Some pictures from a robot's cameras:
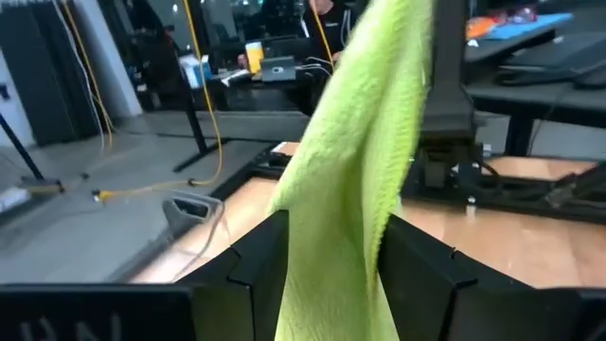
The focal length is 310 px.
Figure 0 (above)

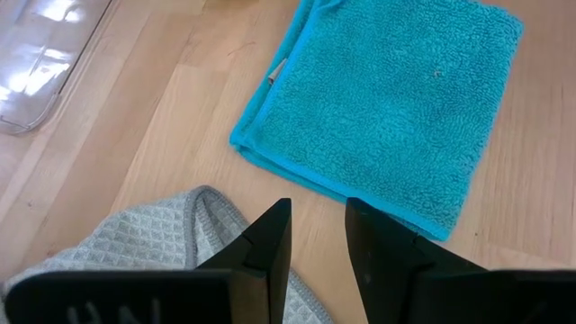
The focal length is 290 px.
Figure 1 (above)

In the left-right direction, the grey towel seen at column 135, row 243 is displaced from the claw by 103mm left.
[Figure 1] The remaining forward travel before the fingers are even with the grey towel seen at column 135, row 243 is 49mm.
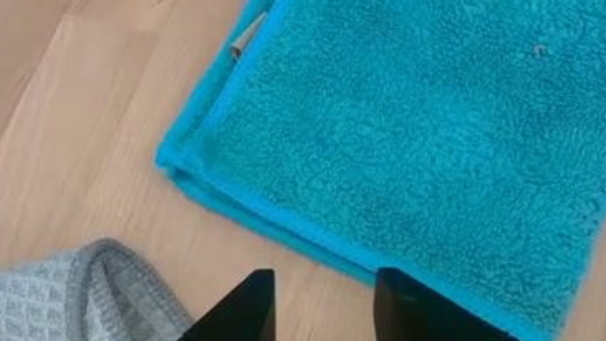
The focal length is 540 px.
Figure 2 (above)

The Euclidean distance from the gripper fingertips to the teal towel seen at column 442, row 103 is 106mm.
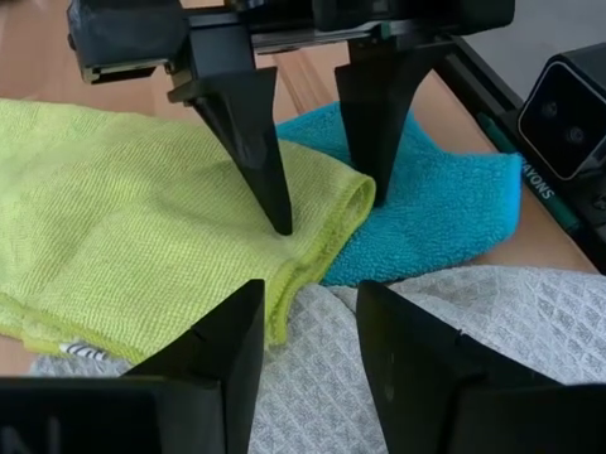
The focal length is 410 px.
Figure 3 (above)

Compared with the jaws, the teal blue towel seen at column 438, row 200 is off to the right.
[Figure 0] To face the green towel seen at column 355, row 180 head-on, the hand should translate 7mm right and 17mm up.
